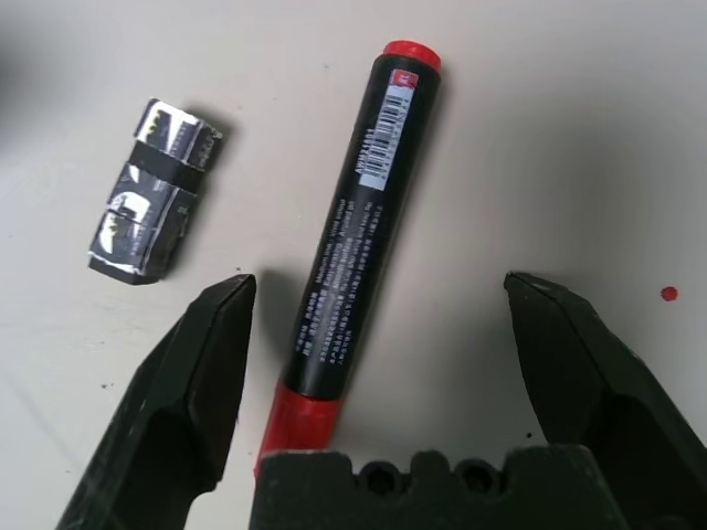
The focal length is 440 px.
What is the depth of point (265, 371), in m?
0.125
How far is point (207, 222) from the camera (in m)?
0.128
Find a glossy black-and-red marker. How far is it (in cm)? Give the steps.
Location: (403, 83)
Edges: (319, 246), (382, 265)
Span in pixels = sqrt((382 - 319)**2 + (265 - 246)**2) = 66 px
True span ~ 1.7 cm
Distance from the camera = focal length * true span / span in pixels = 440 * 1.7 / 66 = 11.3 cm
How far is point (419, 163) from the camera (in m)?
0.121
